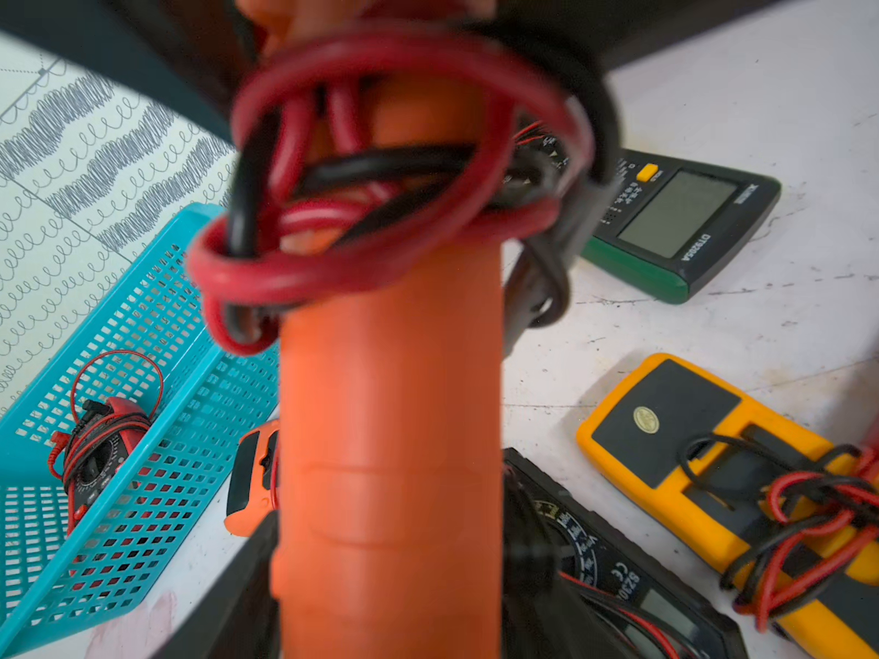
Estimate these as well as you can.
> To approach the orange multimeter at (252, 479) from the side away from the orange-and-black multimeter at (670, 403), do I come in from the left or right, in the camera view?
left
> Suppose someone mistakenly exchanged the positions of the orange multimeter at (252, 479) and the orange-and-black multimeter at (670, 403). Would the orange-and-black multimeter at (670, 403) end up on the right or left of the orange multimeter at (252, 479) from this camera's view?
left
> If the gripper always grabs whichever remaining object is closest to the camera, would it grab the orange multimeter at (252, 479) later than the orange-and-black multimeter at (670, 403)?
yes
